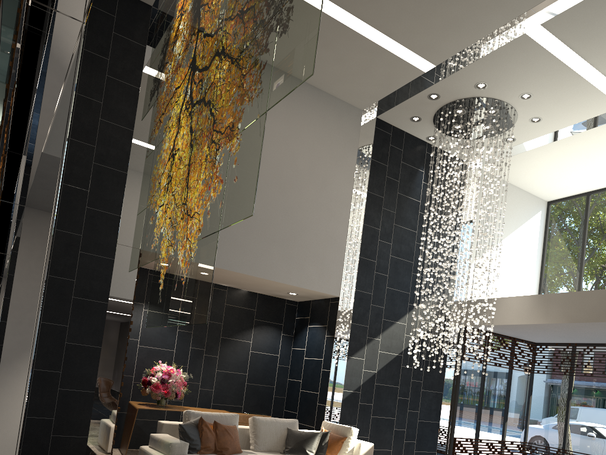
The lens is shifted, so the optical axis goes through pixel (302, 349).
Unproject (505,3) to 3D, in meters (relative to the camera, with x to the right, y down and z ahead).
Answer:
(2.31, -3.95, 5.82)

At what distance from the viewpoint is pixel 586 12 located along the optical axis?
5812 mm

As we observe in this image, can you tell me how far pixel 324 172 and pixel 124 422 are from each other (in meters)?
4.97

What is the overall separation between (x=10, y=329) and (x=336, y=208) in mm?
6749

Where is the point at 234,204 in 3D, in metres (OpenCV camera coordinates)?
(-0.39, -0.84, 2.92)

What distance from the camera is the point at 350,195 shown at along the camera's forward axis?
8.36m

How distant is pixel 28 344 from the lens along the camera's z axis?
2104 millimetres

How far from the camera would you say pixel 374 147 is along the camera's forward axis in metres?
8.61

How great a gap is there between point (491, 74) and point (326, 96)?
246 cm

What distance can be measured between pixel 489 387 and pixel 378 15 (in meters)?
6.92

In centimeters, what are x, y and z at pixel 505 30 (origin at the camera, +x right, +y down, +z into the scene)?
(247, -391, 625)

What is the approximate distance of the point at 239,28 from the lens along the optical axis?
128 inches

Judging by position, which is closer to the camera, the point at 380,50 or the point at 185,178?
the point at 185,178

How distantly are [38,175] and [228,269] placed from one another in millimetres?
5152

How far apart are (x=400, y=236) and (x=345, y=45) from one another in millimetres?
3169

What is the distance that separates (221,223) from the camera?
305 centimetres

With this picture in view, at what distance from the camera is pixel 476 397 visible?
10.1 m

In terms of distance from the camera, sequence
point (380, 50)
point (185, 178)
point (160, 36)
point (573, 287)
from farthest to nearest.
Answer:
point (573, 287) → point (380, 50) → point (160, 36) → point (185, 178)

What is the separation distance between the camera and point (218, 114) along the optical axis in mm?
3372

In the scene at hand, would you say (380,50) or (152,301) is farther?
(380,50)

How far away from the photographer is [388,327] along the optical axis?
29.0 ft

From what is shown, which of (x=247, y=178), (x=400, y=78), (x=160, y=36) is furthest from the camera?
(x=400, y=78)

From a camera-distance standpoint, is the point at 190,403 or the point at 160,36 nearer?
the point at 160,36
